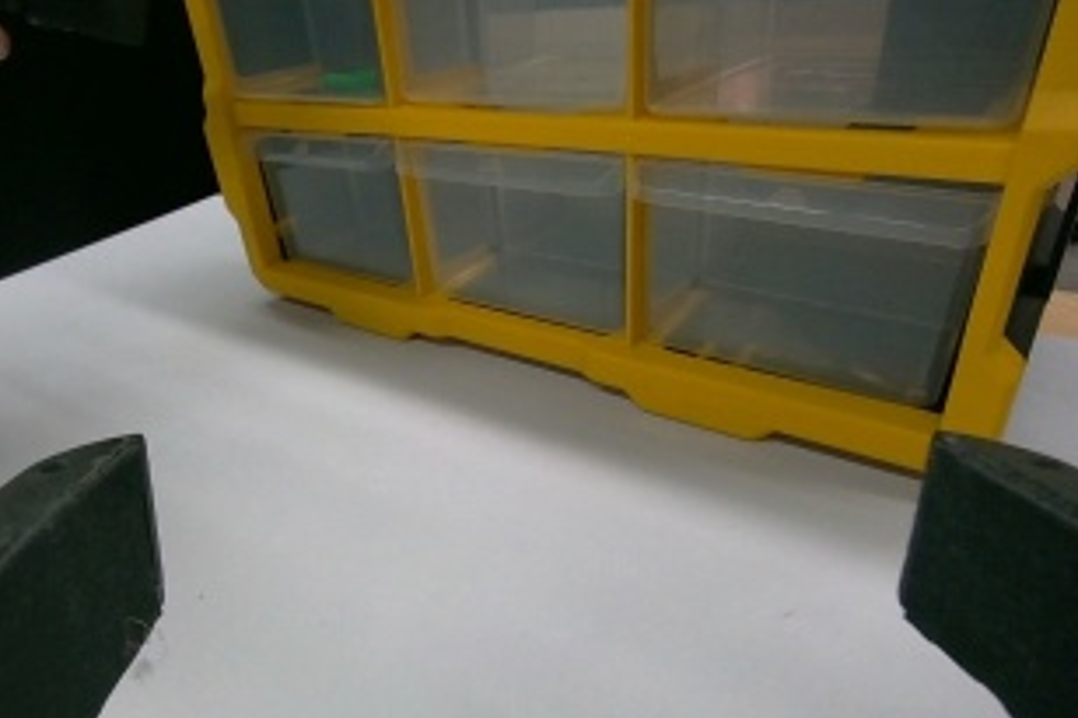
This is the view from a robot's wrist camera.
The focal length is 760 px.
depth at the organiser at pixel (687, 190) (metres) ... 0.27
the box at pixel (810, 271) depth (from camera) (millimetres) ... 272
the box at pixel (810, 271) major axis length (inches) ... 4
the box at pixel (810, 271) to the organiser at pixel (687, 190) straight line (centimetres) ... 5
